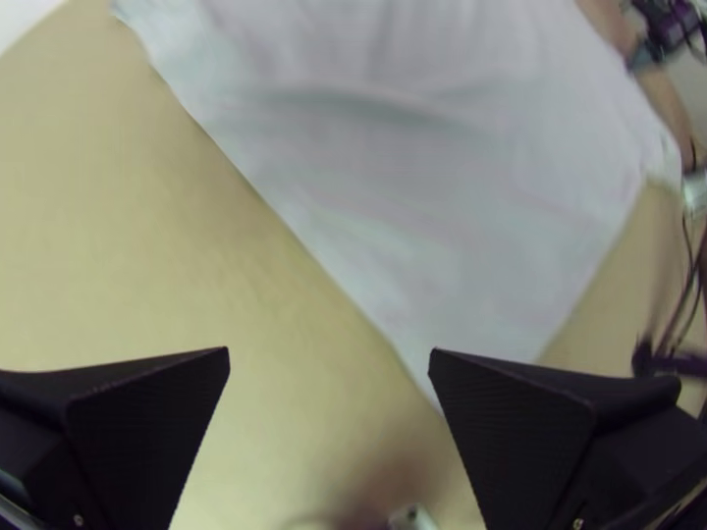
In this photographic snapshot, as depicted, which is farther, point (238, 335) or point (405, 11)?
point (405, 11)

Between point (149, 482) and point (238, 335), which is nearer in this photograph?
point (149, 482)

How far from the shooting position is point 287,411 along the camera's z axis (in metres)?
0.208

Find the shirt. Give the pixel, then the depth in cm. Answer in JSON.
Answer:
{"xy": [468, 196], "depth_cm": 25.0}

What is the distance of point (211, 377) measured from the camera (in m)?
0.090

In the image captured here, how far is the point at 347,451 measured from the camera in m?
0.211

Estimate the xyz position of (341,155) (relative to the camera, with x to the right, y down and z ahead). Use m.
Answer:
(-0.008, -0.078, 0.235)

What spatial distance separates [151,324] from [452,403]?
0.641ft

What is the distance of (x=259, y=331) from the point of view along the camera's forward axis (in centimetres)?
21.1

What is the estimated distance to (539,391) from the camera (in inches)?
2.20

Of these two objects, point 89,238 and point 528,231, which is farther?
point 528,231

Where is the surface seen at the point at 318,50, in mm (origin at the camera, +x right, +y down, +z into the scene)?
(-26, -178, 240)

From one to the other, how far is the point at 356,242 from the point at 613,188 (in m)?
0.306

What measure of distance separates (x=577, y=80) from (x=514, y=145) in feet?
0.619

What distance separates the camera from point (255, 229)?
21.8 cm

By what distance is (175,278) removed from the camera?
0.204m

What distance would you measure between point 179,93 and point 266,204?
123mm

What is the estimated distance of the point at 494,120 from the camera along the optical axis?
26.6 centimetres
